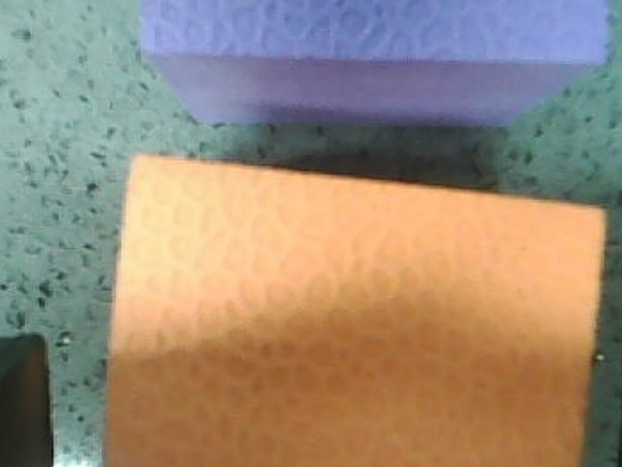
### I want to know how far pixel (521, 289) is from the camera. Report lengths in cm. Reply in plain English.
The distance between the lens and pixel (521, 289) is 10.9 cm.

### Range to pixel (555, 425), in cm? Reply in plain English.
The estimated depth of pixel (555, 425) from the camera is 10.9 cm.

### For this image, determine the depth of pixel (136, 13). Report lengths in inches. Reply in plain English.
Pixel (136, 13) appears at a camera distance of 6.8 in.

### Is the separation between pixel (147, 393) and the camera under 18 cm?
Yes

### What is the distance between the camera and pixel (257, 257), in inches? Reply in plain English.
Pixel (257, 257) lies at roughly 4.3 in from the camera.

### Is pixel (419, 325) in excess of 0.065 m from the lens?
Yes

